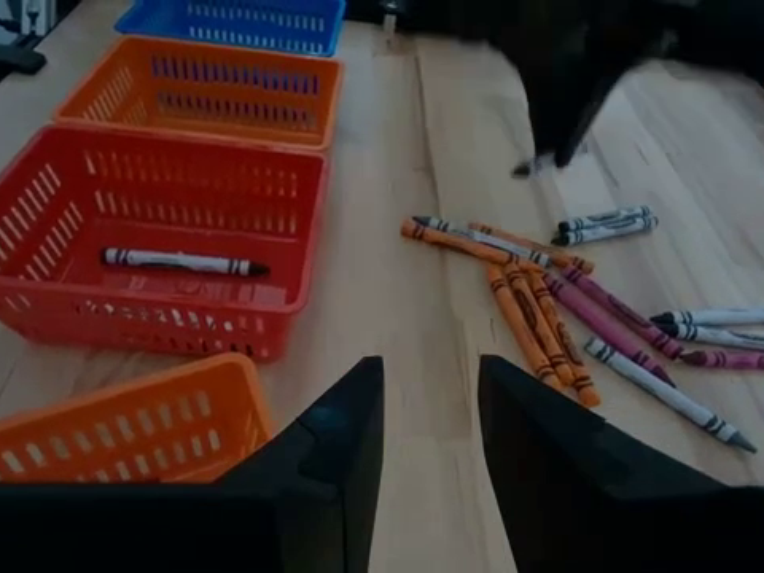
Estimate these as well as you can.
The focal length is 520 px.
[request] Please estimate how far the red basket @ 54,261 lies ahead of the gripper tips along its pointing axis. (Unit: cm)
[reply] 16.2
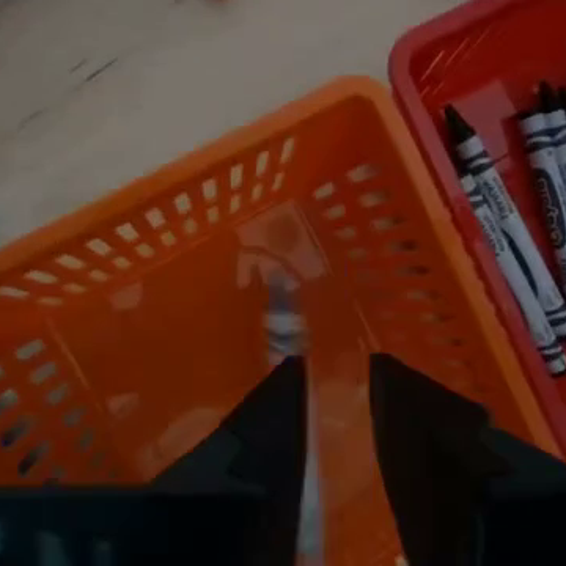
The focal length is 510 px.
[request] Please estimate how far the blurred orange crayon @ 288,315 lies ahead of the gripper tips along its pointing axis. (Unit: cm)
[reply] 5.7
